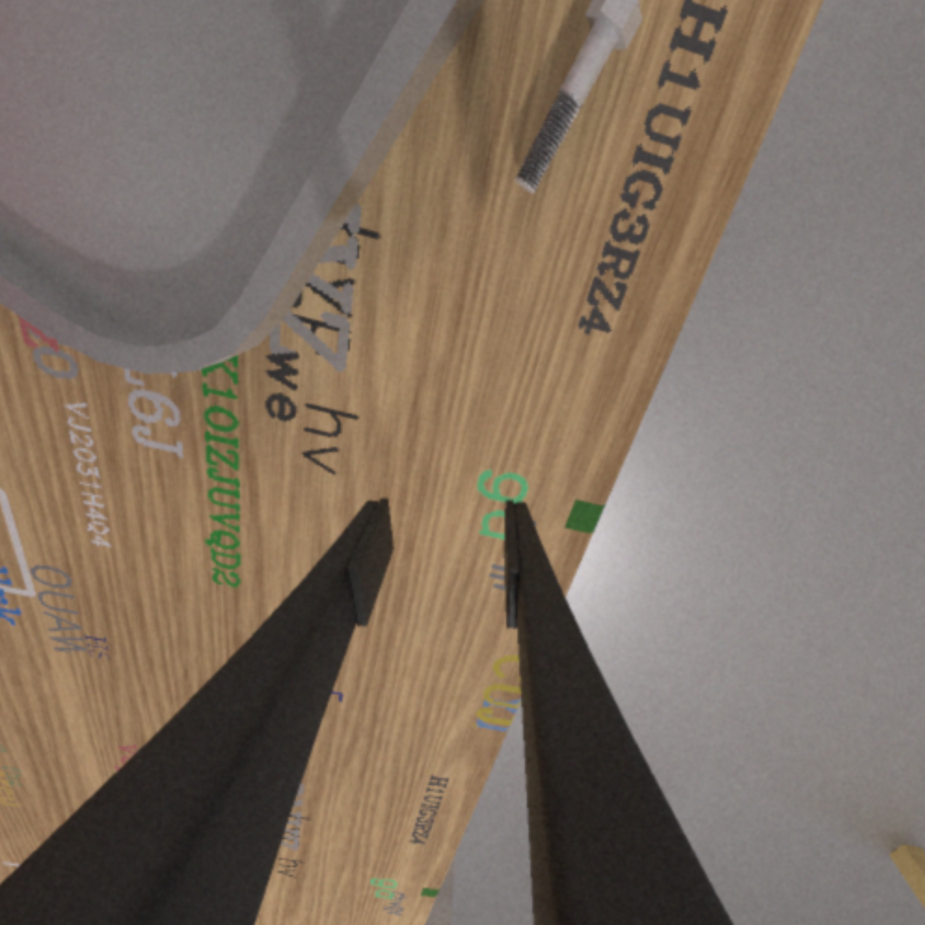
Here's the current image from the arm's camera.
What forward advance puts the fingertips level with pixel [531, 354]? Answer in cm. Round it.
Pixel [531, 354]: 4 cm.

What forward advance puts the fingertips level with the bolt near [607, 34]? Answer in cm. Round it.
The bolt near [607, 34]: 4 cm.

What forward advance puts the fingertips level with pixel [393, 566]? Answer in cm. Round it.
Pixel [393, 566]: 4 cm.

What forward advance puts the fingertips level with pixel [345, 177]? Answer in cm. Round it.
Pixel [345, 177]: 3 cm.

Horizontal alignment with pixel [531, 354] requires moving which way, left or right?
Right, judging by the image.

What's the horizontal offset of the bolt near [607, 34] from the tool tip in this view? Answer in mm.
Maybe 34 mm right.

